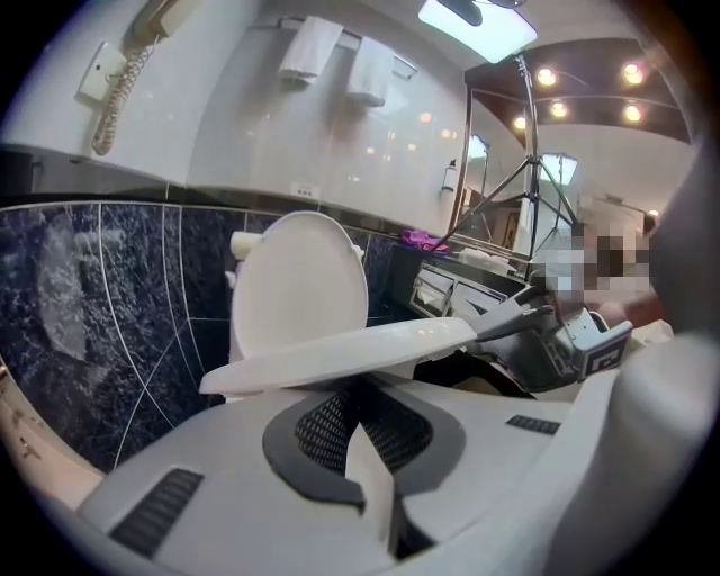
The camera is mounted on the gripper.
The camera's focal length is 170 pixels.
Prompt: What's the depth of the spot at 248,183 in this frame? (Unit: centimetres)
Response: 44cm

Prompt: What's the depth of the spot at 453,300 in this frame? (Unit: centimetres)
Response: 47cm

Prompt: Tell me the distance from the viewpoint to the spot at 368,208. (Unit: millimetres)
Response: 637mm

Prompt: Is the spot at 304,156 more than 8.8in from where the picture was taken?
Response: yes

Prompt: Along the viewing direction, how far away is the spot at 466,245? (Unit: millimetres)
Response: 814mm

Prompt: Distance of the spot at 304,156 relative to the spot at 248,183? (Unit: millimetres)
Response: 206mm

